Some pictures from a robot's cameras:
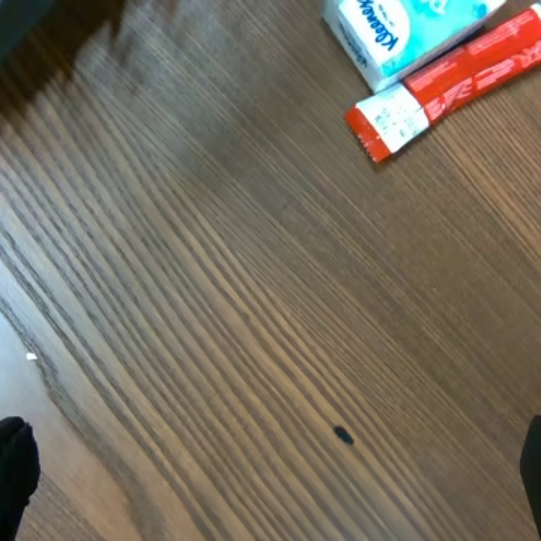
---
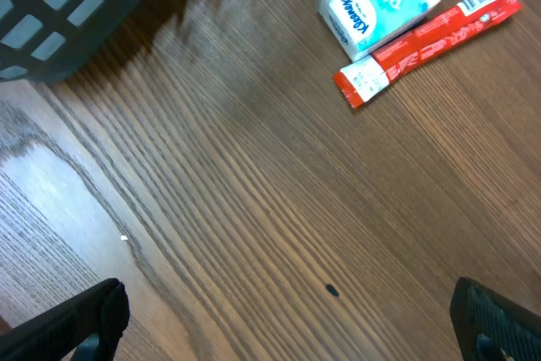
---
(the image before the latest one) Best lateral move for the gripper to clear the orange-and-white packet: left.
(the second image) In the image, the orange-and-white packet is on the right.
